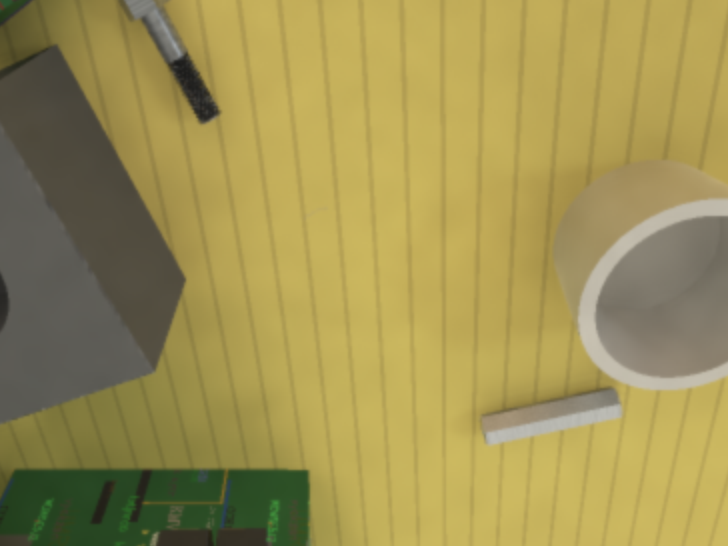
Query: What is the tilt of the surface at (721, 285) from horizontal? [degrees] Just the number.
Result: 85
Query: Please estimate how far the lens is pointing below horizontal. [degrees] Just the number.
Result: 63
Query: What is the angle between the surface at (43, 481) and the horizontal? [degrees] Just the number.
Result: 90
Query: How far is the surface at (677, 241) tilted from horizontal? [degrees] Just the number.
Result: 0
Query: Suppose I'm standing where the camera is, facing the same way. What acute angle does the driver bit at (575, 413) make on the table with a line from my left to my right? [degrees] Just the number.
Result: 15
